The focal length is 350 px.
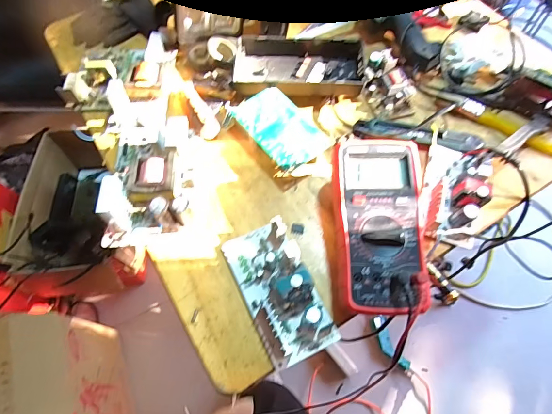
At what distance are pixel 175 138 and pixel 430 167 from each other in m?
0.331

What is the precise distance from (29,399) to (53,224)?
0.534 m

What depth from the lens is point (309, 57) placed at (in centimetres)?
51.3

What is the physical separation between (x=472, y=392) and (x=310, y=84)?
2.624 feet

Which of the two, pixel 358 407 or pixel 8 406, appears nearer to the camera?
pixel 8 406

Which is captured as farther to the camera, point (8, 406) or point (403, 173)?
point (8, 406)

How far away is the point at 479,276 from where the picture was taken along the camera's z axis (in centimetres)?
91.6

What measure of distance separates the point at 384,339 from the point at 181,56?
0.761 m

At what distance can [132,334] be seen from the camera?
90.8cm

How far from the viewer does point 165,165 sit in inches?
16.00

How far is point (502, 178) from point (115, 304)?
900 millimetres

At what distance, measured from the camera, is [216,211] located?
427 millimetres

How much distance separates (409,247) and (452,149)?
0.573 feet

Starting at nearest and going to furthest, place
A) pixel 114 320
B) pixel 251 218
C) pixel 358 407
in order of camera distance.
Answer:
pixel 251 218 → pixel 358 407 → pixel 114 320

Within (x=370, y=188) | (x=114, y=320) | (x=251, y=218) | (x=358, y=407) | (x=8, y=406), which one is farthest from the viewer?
(x=114, y=320)

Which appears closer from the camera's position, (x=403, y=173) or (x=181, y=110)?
(x=403, y=173)

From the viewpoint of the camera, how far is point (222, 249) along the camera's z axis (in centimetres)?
40.1

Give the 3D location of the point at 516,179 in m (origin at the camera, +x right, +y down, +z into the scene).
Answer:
(0.294, -0.034, 0.430)

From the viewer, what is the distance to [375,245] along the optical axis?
357 mm

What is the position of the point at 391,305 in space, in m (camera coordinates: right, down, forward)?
(0.112, 0.096, 0.340)

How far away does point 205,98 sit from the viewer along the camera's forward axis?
502mm

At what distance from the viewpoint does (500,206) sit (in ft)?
1.409

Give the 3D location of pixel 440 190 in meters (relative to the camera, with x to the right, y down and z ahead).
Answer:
(0.186, -0.019, 0.397)
